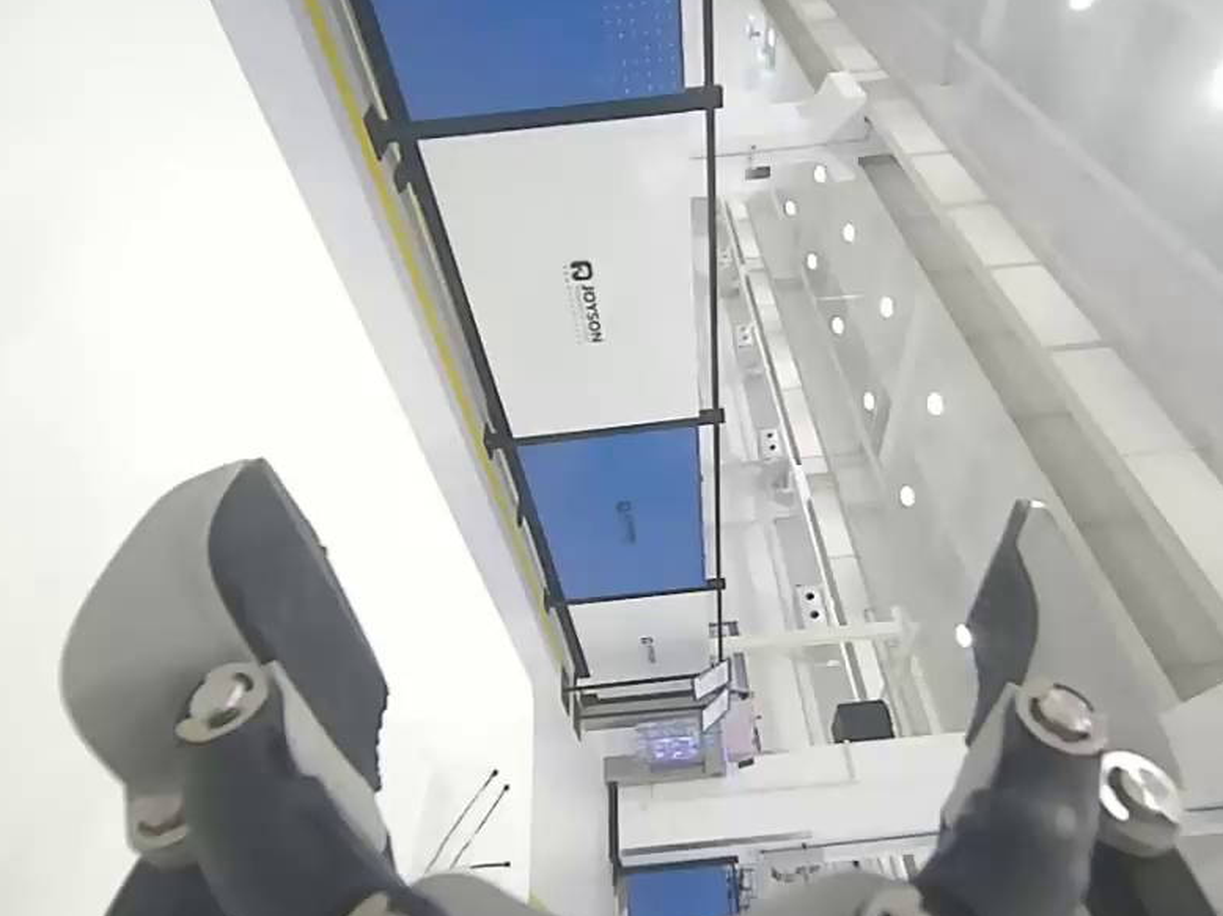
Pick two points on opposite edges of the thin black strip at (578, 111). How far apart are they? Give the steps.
Real size ≈ 102.3 cm
Edge pixels: (385, 134), (722, 95)
Apparent size = √((722 - 385)² + (134 - 95)²) = 339 px
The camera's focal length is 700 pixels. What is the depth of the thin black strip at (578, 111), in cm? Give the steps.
Depth = focal length · real size / apparent size = 700 · 102.3 / 339 = 211.2 cm
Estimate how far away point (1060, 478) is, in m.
5.07
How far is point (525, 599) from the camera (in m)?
3.17
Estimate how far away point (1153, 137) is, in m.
4.46
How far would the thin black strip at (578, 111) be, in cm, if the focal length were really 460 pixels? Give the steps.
Depth = focal length · real size / apparent size = 460 · 102.3 / 339 = 138.8 cm
